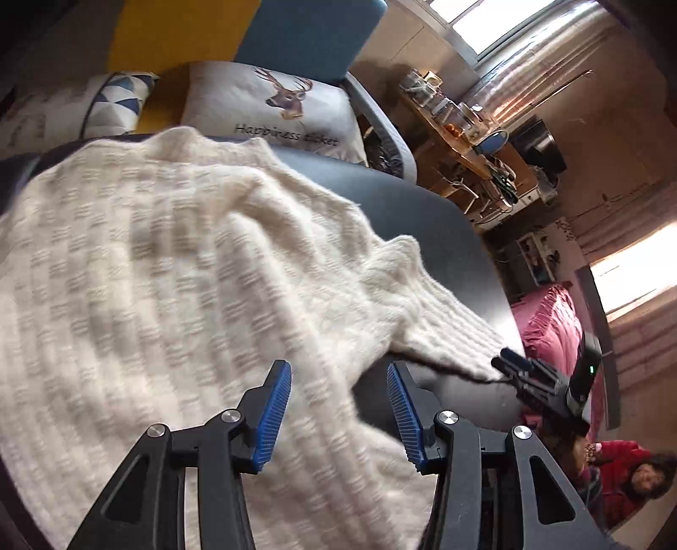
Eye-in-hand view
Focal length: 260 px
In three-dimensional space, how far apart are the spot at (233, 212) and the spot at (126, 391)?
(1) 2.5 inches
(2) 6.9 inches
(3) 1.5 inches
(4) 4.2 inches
2
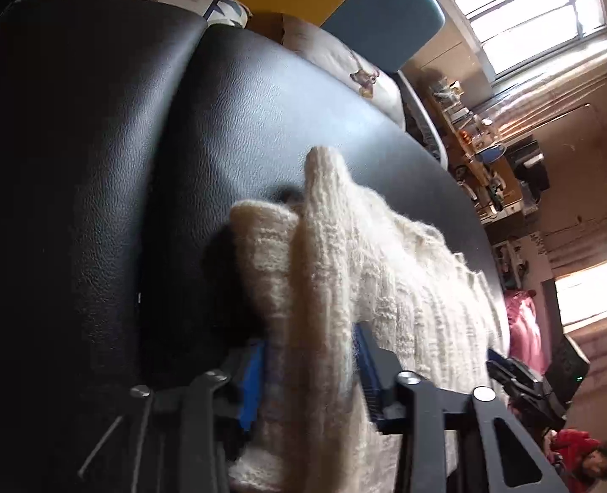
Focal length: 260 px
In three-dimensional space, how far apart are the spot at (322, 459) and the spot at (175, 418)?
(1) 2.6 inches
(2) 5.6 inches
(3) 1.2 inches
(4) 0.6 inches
1
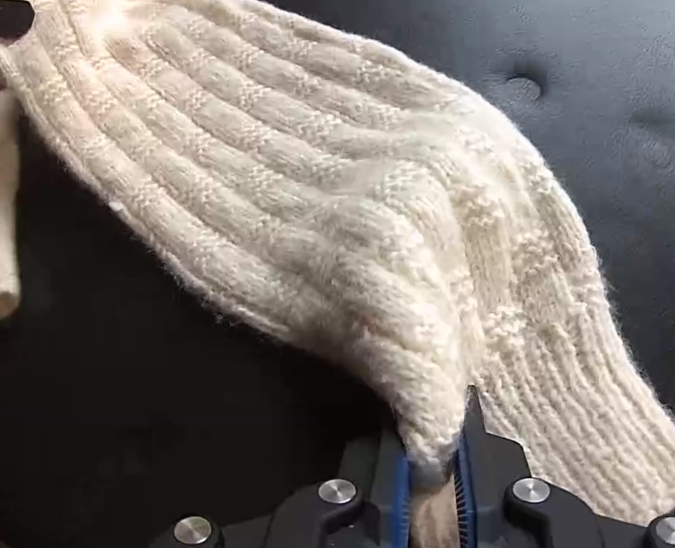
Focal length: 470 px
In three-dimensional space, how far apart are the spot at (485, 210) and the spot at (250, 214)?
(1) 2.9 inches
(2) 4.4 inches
1
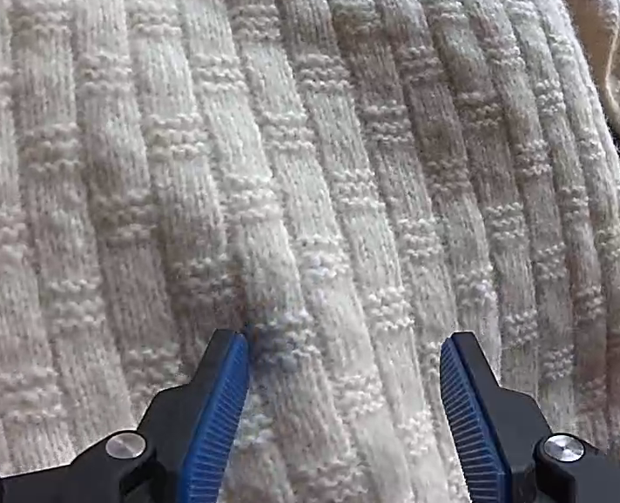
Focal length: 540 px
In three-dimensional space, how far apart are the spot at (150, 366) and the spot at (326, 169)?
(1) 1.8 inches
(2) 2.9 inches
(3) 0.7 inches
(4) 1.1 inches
2
